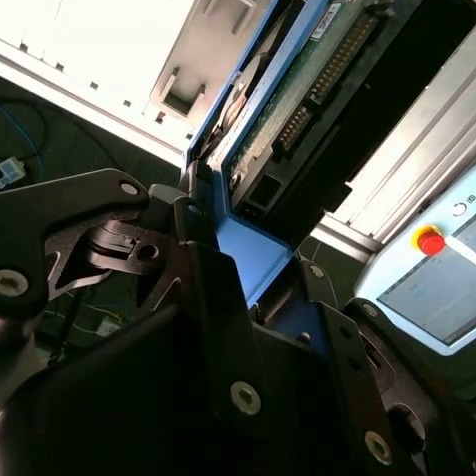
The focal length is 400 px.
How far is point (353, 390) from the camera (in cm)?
8.2
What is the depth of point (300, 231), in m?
0.127
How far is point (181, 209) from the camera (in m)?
0.114
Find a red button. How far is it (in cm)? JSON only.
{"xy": [430, 241], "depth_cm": 47.9}
